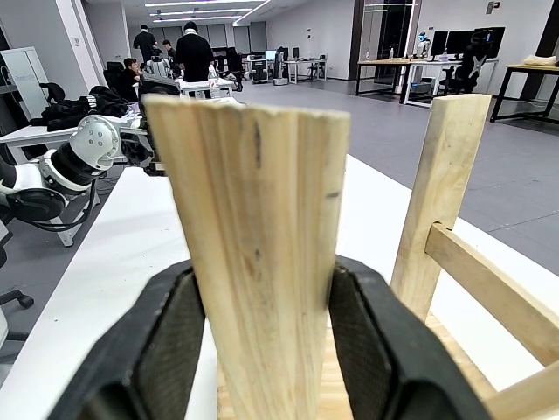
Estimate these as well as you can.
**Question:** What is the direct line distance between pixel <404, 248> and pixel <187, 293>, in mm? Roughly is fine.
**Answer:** 207

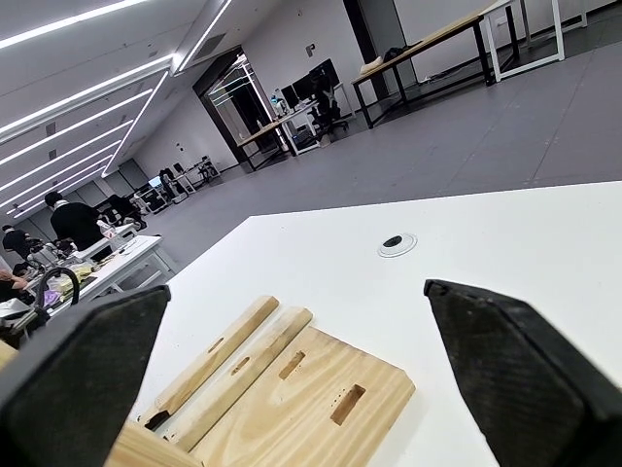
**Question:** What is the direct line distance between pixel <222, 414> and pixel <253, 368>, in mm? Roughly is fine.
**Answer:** 55

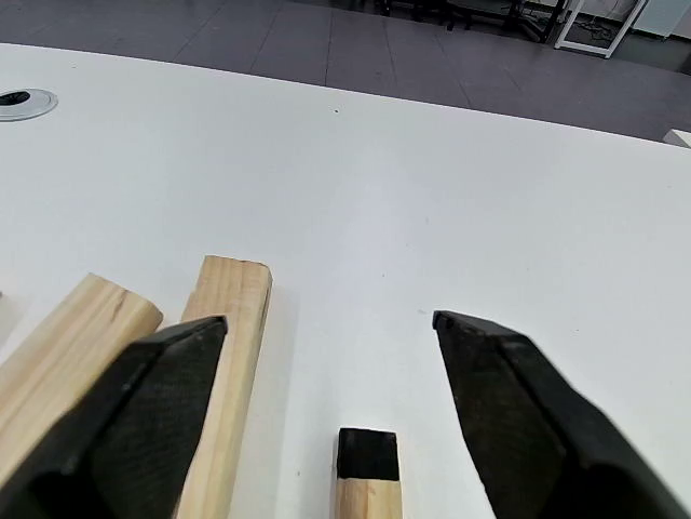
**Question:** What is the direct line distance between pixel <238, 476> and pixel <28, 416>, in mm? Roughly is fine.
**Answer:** 81

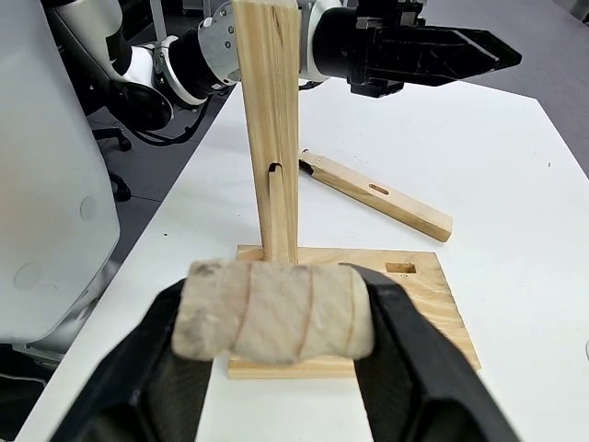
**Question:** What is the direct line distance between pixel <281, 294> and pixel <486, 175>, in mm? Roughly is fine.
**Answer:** 481

